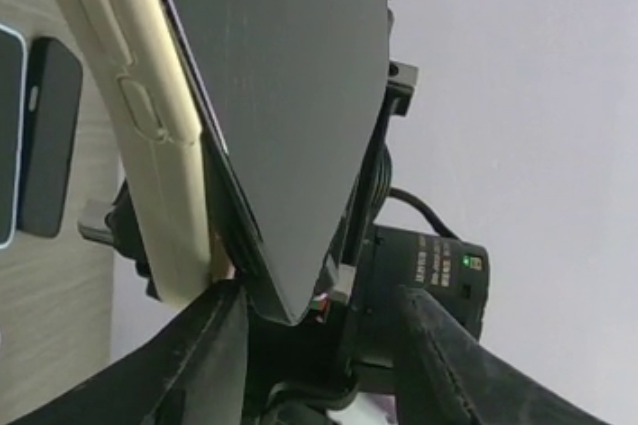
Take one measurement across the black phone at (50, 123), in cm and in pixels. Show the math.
Real size ≈ 15.2 cm
Edges: (40, 234), (58, 41)
Apparent size = √((58 − 40)² + (234 − 41)²) = 194 px
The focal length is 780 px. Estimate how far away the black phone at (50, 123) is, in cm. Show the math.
Depth = focal length × real size / apparent size = 780 × 15.2 / 194 = 61.1 cm
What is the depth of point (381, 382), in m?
0.33
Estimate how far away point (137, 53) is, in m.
0.10
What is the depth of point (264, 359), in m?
0.33
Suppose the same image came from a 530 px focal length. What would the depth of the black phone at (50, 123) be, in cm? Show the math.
Depth = focal length × real size / apparent size = 530 × 15.2 / 194 = 41.5 cm
